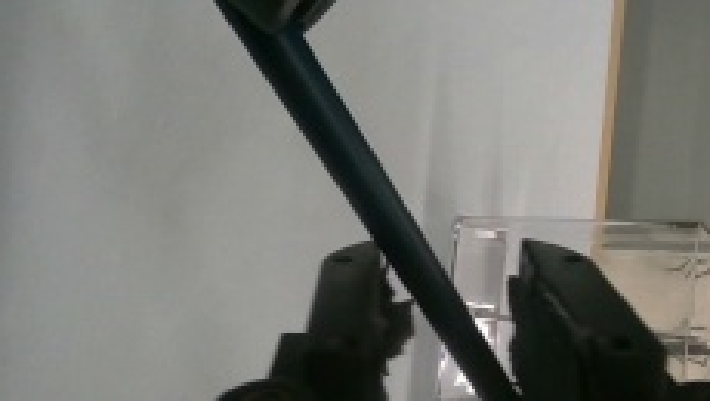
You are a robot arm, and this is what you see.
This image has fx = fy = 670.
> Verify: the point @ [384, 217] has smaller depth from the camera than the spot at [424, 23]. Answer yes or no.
yes
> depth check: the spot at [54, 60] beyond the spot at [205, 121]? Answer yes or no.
no
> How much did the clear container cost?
I can't tell its price from a photo.
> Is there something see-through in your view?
Yes, there is.
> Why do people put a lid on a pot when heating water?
A lid traps heat and steam, so the water boils sooner.
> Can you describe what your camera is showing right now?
A long, dark, slender object slants across the view from the upper left down between two black gripper fingers. Behind it is a pale grey surface, with a clear transparent container at the lower right. A tan strip runs along the edge of a darker grey area on the right.
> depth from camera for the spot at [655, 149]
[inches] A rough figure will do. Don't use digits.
sixty-six inches
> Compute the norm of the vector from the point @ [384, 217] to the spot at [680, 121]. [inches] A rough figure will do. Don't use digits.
seventy inches
